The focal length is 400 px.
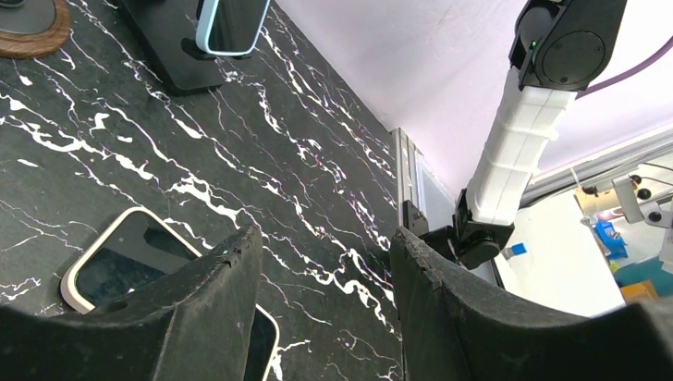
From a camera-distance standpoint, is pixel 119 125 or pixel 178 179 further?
pixel 178 179

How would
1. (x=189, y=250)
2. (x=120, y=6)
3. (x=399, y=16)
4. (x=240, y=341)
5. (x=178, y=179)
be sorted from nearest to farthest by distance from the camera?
(x=240, y=341), (x=189, y=250), (x=178, y=179), (x=120, y=6), (x=399, y=16)

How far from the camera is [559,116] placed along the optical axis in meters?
0.414

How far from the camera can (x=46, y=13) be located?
10.89 inches

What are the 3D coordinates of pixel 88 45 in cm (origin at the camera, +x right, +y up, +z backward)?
(-19.0, 11.1, -29.9)

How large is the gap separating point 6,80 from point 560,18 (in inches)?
16.45

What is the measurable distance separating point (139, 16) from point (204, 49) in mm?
83

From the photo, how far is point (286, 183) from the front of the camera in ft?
1.414

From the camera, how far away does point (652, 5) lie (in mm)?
598

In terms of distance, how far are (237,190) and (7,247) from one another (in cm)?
18.1

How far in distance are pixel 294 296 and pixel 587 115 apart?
2.251 ft

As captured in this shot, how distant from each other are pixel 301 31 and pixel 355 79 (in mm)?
133

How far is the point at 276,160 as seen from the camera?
1.430 feet

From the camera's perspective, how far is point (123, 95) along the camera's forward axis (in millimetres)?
307

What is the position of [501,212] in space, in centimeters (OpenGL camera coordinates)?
(21.0, -2.8, -51.1)

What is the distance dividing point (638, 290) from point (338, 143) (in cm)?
247.5

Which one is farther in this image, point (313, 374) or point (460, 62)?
point (460, 62)

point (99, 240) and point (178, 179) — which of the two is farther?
point (178, 179)

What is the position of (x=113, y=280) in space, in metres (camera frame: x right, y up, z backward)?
(-0.132, -0.053, -0.234)

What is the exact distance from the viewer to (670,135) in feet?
2.459

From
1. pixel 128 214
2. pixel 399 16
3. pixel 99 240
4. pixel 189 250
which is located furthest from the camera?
pixel 399 16

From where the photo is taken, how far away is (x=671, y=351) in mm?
32

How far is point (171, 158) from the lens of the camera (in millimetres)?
320
